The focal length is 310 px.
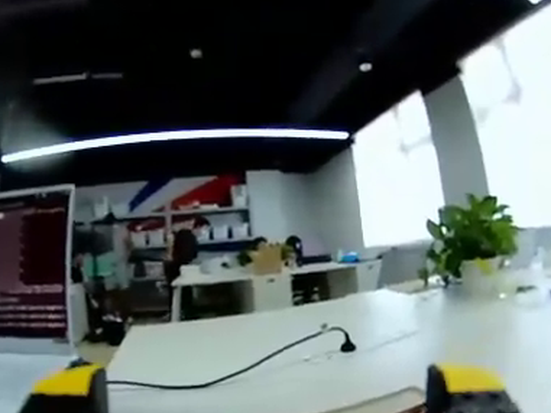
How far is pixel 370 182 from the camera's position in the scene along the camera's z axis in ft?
13.55

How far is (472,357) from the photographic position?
1.388 feet

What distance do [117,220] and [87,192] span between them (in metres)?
0.78

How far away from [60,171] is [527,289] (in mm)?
5732

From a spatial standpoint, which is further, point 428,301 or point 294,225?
point 294,225

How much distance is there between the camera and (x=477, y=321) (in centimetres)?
61.1

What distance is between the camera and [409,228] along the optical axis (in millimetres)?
3420

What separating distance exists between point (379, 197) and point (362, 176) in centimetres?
49.5

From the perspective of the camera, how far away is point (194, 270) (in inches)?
125.42

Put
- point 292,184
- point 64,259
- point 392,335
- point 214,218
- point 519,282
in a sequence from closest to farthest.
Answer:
point 64,259 → point 392,335 → point 519,282 → point 214,218 → point 292,184

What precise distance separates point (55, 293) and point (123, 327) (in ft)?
10.55

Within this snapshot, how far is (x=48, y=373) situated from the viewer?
0.23 m

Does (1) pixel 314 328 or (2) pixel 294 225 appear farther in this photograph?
(2) pixel 294 225

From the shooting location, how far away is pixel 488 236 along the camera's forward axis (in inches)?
34.52

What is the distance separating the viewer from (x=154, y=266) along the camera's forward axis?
4.47m

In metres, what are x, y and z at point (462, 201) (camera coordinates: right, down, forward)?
(1.847, -0.093, 2.605)

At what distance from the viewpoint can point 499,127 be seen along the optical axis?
214.0 centimetres

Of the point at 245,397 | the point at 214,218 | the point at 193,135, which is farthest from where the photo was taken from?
the point at 214,218

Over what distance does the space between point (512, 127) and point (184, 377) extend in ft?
9.57

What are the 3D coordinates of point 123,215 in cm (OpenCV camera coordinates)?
(-254.5, 11.2, 465.0)

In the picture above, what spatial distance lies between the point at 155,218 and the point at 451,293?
4.65 metres

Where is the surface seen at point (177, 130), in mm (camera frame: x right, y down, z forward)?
(-1193, -949, 3512)

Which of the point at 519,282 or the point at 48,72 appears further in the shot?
the point at 48,72
